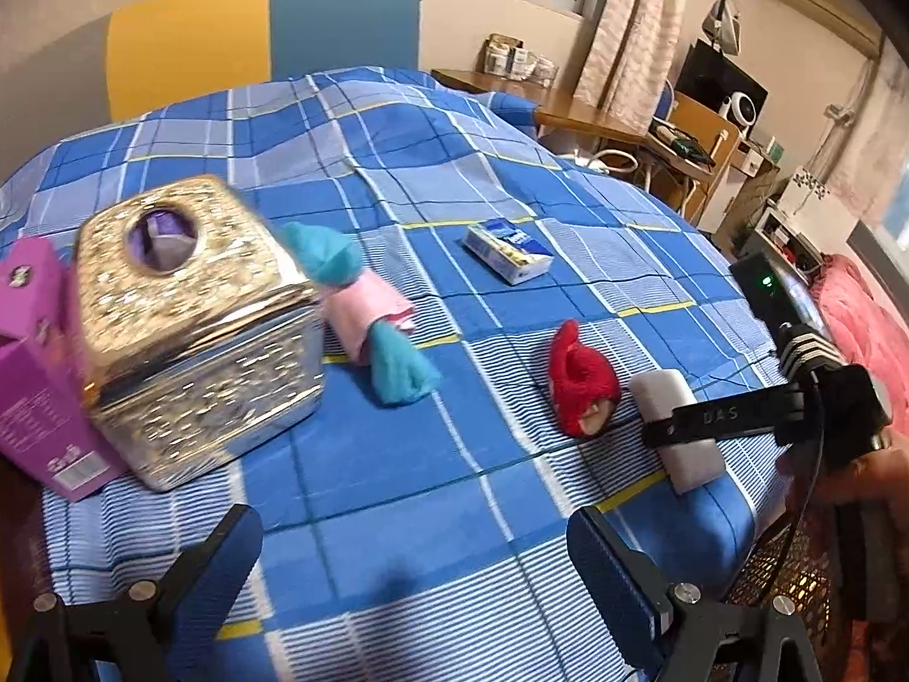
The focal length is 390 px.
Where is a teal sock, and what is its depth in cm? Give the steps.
Pixel: (404, 374)
Opposite edges: (367, 337), (420, 398)
Size in the image = sqrt((420 - 367)^2 + (398 - 337)^2) = 81 px
Real size ≈ 4.8 cm
Distance = focal length * real size / size in the image = 390 * 4.8 / 81 = 23.1 cm
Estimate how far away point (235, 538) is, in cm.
9.3
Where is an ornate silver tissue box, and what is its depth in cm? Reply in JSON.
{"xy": [195, 325], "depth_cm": 13.6}
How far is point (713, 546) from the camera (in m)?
0.208
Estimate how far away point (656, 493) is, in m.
0.229
